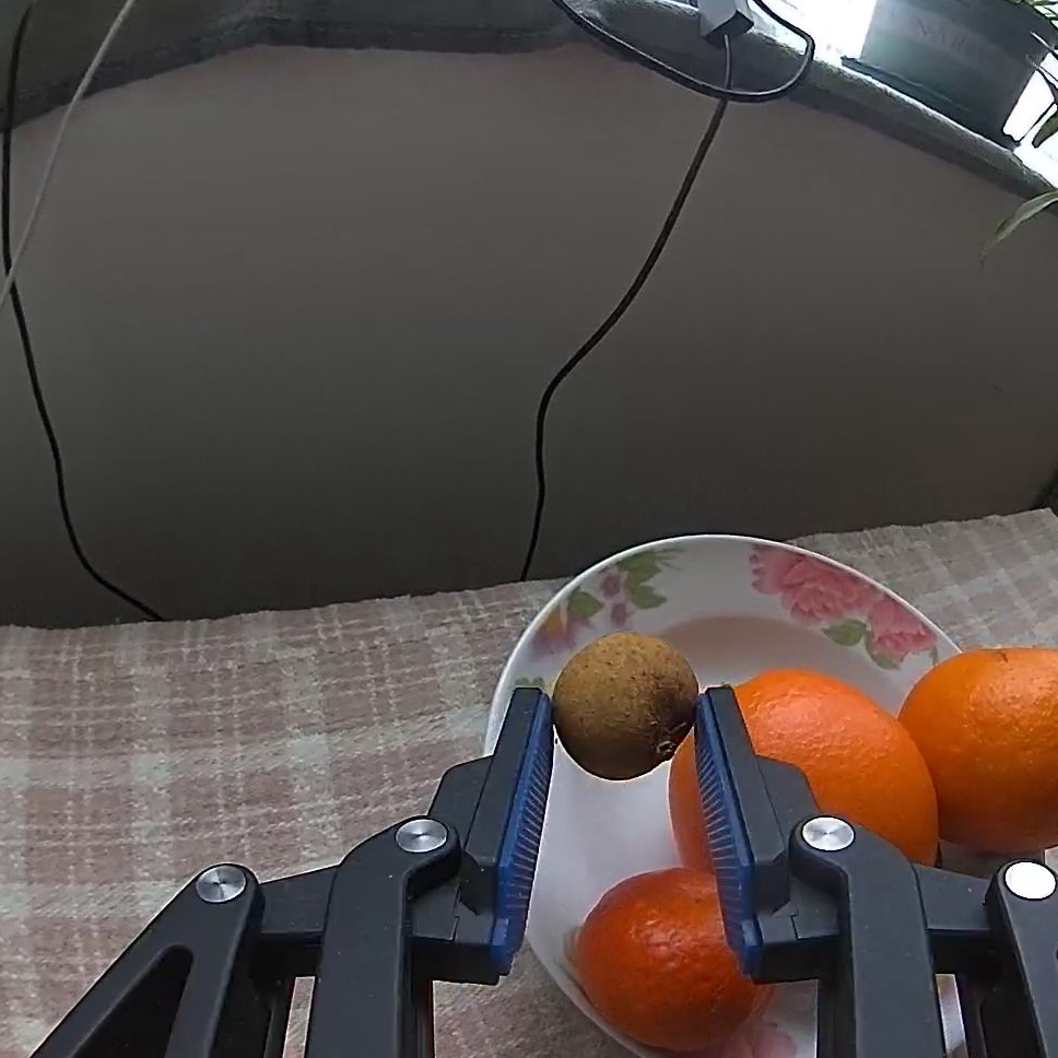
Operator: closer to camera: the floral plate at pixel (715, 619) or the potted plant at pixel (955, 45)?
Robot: the floral plate
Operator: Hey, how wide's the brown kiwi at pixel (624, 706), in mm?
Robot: 27 mm
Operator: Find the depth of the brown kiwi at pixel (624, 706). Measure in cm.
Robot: 11 cm
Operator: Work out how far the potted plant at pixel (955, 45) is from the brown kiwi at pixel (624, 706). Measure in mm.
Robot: 473 mm
